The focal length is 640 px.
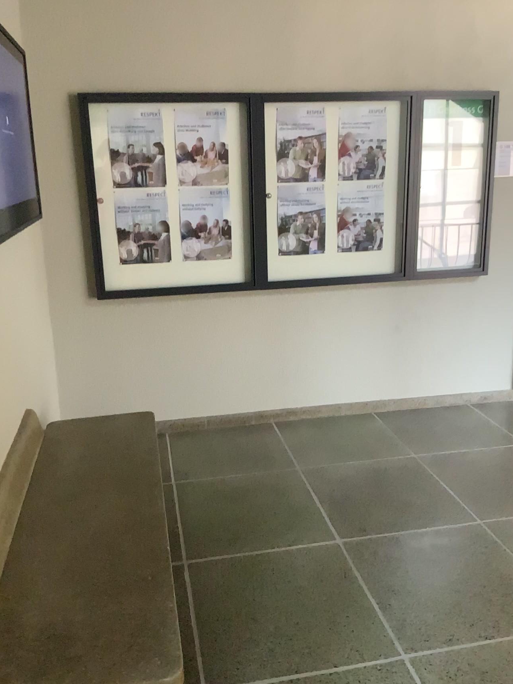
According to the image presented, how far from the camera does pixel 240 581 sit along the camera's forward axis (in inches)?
102

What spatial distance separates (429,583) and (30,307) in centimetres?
211

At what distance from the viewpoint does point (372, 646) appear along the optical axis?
7.32 ft

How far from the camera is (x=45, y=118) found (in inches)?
135

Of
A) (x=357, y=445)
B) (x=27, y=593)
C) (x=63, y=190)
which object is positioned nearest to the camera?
(x=27, y=593)

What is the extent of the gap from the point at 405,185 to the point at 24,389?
2489 mm

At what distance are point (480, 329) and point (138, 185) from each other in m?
2.42

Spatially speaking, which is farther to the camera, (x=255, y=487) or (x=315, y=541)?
(x=255, y=487)

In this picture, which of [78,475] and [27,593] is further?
[78,475]

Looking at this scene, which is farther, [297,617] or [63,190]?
[63,190]

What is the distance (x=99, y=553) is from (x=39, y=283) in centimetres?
182

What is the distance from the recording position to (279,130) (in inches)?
145

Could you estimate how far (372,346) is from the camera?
417 centimetres

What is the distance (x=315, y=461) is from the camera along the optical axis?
3.59 metres

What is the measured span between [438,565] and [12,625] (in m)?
1.68

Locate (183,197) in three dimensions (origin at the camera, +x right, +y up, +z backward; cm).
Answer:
(-42, 84, -368)

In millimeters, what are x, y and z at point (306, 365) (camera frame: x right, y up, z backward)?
(320, -146, -4120)

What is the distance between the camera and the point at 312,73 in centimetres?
363

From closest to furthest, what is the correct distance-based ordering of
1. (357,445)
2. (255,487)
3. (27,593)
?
1. (27,593)
2. (255,487)
3. (357,445)

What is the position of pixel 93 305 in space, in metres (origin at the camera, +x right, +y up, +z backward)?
(-0.95, 0.22, -3.73)

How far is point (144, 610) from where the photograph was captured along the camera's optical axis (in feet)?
5.73

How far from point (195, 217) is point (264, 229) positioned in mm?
421

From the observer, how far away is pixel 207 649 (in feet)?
7.32
